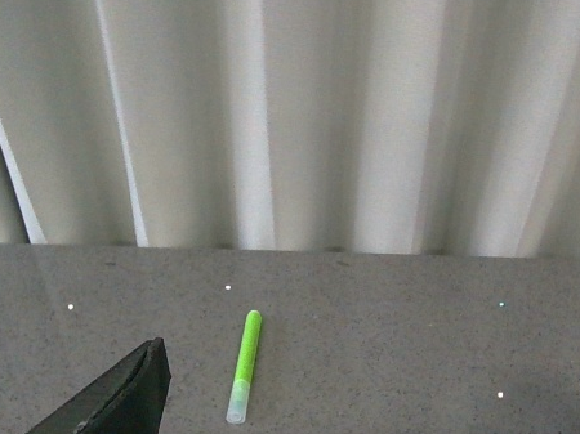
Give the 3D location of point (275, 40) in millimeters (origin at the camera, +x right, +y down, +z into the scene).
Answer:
(-14, -176, 528)

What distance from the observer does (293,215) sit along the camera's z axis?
2.101 feet

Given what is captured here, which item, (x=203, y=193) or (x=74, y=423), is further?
(x=203, y=193)

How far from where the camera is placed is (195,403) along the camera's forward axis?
44.3 centimetres

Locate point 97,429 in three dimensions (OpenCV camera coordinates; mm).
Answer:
(-28, 31, 75)

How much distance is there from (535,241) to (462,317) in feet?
0.648

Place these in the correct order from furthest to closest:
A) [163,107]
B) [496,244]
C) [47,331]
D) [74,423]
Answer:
[496,244] → [163,107] → [47,331] → [74,423]

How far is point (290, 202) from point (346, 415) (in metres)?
0.279

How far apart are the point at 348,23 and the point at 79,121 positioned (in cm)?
33.0

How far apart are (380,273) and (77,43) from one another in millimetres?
427

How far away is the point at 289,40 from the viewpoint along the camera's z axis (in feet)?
1.748

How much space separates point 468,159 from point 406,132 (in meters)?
0.108

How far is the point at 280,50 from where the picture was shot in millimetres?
535

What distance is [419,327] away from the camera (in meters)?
0.530

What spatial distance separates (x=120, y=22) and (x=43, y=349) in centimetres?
33.0

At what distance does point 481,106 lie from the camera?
0.593 meters

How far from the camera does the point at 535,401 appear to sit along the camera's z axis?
441 millimetres

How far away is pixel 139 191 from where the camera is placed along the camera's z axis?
0.625 m

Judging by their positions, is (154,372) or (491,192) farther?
(491,192)

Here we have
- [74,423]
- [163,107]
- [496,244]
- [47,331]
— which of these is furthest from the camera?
[496,244]

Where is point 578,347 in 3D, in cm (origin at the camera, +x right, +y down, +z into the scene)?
(29.7, 13.4, 50.3)

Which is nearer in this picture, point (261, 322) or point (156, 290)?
point (261, 322)

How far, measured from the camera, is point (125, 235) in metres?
0.704
